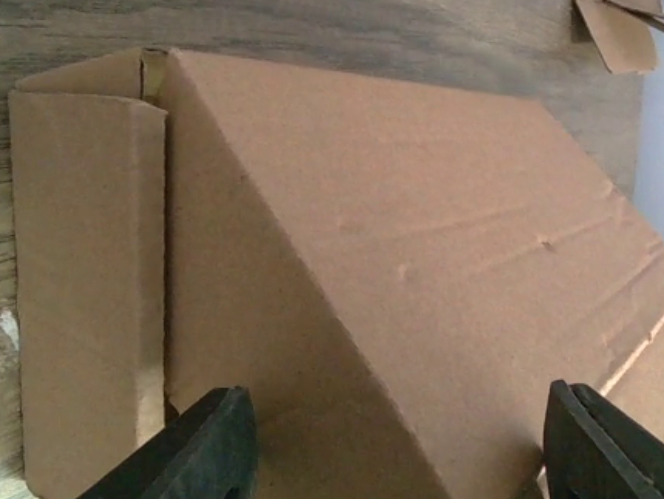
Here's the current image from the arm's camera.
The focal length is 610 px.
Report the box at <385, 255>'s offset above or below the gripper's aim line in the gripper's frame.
up by 19 mm

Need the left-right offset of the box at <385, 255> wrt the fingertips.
left by 3 mm

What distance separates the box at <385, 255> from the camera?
105 mm

